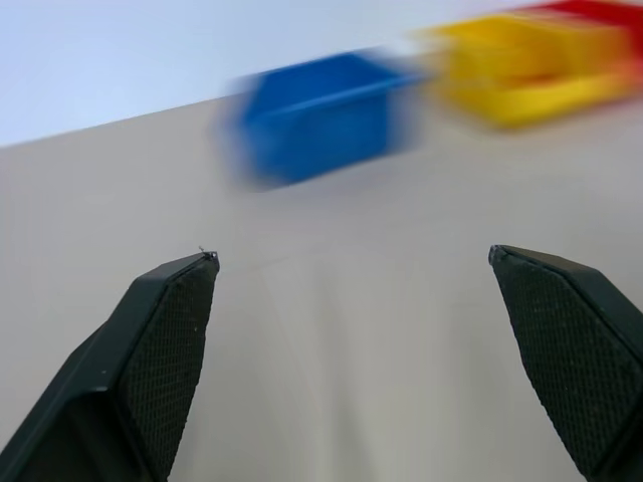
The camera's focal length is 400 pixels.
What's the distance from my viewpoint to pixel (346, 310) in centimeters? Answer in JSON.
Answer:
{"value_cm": 23.9}
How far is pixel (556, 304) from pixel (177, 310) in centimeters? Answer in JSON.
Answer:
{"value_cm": 7.2}
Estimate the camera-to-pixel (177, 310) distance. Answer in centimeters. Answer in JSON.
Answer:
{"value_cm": 7.5}
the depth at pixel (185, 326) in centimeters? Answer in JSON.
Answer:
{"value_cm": 7.9}
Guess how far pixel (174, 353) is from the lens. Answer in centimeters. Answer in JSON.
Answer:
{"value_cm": 7.3}
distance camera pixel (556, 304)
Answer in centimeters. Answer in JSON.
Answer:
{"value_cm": 7.5}
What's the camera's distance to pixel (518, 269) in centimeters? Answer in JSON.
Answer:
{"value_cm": 9.0}
